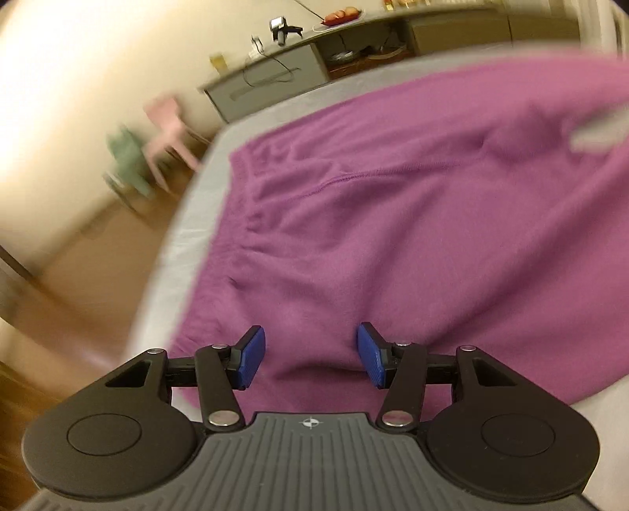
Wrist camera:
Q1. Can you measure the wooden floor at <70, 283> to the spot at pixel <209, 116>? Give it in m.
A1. approximately 1.7 m

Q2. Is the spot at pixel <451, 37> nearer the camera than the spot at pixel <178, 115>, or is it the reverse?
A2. the spot at pixel <451, 37>

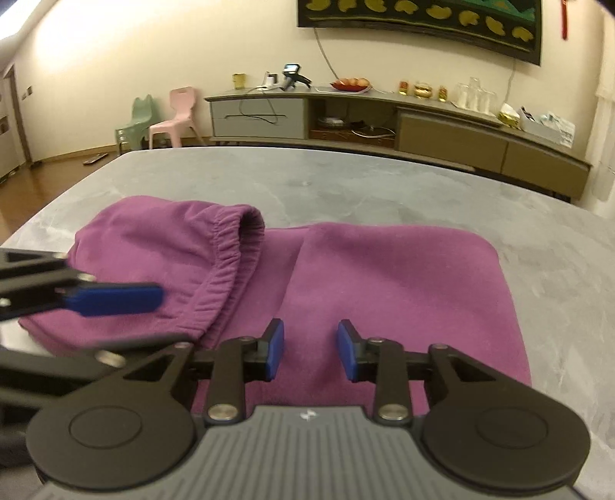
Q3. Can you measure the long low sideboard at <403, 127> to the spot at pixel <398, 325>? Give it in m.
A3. approximately 1.4 m

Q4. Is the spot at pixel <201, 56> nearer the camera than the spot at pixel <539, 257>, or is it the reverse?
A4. the spot at pixel <539, 257>

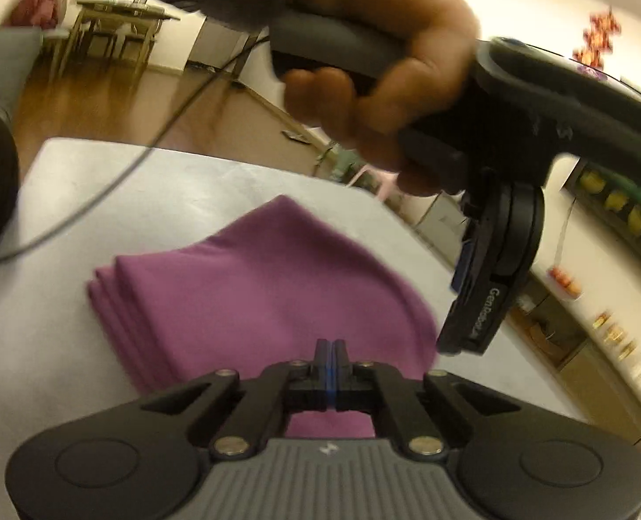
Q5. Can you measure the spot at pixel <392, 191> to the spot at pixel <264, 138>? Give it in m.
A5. approximately 1.3 m

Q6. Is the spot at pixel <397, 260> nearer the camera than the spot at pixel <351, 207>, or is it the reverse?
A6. the spot at pixel <397, 260>

